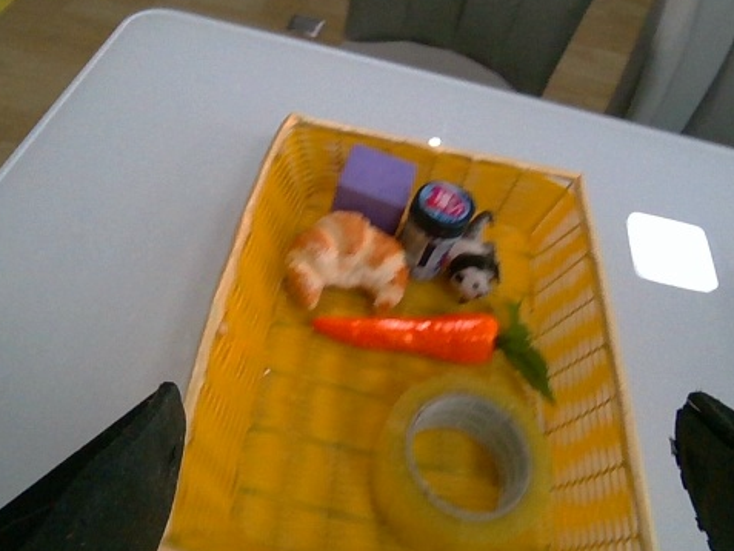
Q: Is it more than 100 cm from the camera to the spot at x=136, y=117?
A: No.
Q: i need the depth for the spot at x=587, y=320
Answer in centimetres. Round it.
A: 47 cm from the camera.
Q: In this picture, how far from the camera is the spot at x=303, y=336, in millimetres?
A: Roughly 465 mm from the viewpoint.
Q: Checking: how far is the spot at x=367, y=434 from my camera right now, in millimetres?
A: Roughly 428 mm.
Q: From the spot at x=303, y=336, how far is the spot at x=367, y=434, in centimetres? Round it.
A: Best guess: 9 cm.
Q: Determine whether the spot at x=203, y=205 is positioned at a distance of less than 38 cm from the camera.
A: No.
